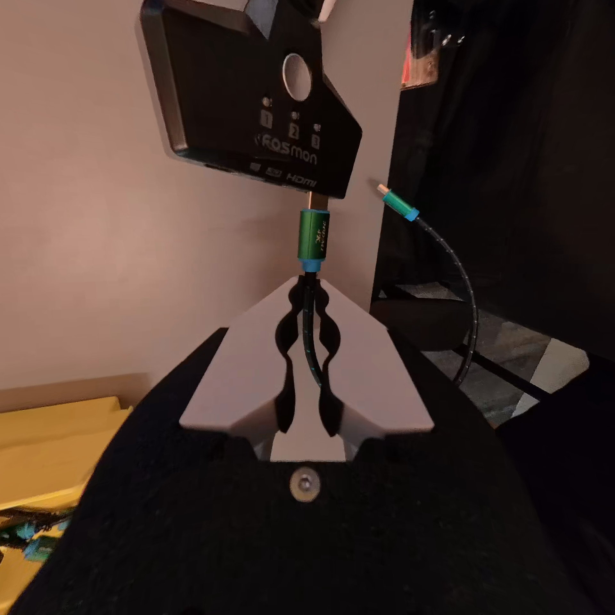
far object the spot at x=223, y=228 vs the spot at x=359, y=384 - The spot at x=223, y=228.
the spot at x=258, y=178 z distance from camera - 10.6 centimeters.
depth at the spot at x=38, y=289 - 20.1 centimeters.
